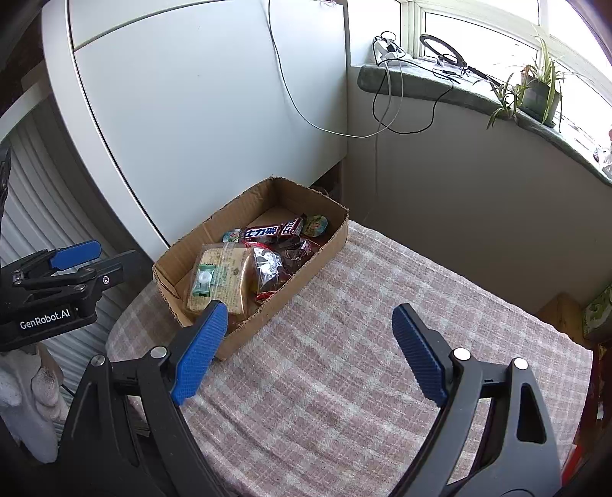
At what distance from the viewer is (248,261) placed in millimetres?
306

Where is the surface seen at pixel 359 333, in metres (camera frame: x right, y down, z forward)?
(0.064, 0.114, 0.276)

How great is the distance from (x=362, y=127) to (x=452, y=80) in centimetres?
32.3

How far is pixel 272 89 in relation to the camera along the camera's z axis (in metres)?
0.40

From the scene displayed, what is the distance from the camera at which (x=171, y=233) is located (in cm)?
36.8

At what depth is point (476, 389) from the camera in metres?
0.05

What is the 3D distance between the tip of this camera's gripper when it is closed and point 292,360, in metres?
0.17

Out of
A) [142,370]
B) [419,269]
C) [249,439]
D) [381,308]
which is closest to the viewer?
[142,370]

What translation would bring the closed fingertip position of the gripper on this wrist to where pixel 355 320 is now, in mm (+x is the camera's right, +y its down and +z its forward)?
(60, 64, 159)

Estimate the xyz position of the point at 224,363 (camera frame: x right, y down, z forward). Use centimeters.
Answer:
(-10.6, 15.4, 26.0)

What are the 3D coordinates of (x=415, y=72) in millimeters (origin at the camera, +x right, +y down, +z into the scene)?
(287, -454, 462)

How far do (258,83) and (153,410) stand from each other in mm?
475

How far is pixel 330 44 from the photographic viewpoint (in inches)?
17.35

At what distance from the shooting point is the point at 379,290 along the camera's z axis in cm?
31.1

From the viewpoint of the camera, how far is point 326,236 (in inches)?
14.64

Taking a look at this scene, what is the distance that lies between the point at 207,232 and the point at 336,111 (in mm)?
500

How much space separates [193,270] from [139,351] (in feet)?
0.55

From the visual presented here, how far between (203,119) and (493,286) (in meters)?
0.98

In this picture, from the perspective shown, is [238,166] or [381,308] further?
[238,166]

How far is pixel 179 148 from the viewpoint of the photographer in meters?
0.31

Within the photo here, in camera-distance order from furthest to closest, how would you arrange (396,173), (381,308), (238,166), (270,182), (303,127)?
1. (396,173)
2. (303,127)
3. (238,166)
4. (270,182)
5. (381,308)

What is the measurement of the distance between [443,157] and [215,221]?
581mm

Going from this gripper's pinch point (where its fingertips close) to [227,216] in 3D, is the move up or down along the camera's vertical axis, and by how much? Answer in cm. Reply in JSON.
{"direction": "up", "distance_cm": 7.9}

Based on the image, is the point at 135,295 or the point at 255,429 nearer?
the point at 255,429

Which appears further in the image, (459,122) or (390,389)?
(459,122)

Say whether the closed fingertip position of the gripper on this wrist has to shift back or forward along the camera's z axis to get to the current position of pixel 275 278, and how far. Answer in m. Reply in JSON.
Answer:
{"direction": "forward", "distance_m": 0.165}

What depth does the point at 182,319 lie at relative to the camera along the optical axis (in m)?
0.25
